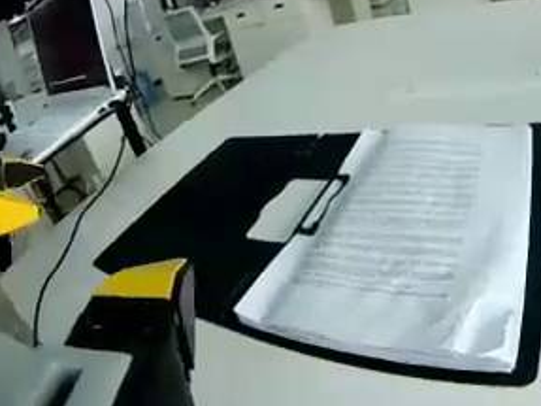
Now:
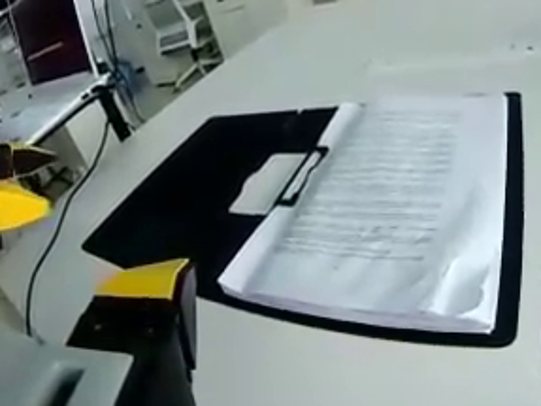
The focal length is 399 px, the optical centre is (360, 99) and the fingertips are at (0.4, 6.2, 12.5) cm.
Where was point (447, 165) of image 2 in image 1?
[471, 198]
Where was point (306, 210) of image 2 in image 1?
[326, 241]
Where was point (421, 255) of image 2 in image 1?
[443, 293]
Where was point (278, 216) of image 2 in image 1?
[297, 245]
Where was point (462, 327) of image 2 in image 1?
[483, 366]
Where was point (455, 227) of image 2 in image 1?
[478, 264]
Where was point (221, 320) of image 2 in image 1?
[236, 349]
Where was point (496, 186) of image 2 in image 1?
[520, 221]
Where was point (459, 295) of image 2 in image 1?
[481, 334]
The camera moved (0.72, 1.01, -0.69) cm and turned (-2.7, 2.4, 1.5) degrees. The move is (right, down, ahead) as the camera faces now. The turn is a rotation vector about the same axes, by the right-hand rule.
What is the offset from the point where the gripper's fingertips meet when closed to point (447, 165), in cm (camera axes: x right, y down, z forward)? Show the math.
Same point in image 1: (471, 198)
Lens distortion: too large to triangulate
Estimated depth ≈ 36.3 cm
Right of the camera ≈ 8.1 cm
Down from the camera ≈ 6.2 cm
From the fingertips = (right, down, depth) − fingertips = (8.1, 6.2, 36.3) − (0.4, 6.2, 12.5) = (7.7, 0.0, 23.8) cm
Between the fingers? no
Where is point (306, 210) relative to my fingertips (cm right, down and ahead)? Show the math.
Same point in image 1: (326, 241)
Lens distortion: too large to triangulate
Estimated depth ≈ 35.3 cm
Right of the camera ≈ -5.0 cm
Down from the camera ≈ 10.2 cm
From the fingertips = (right, down, depth) − fingertips = (-5.0, 10.2, 35.3) − (0.4, 6.2, 12.5) = (-5.4, 4.0, 22.8) cm
Between the fingers? no
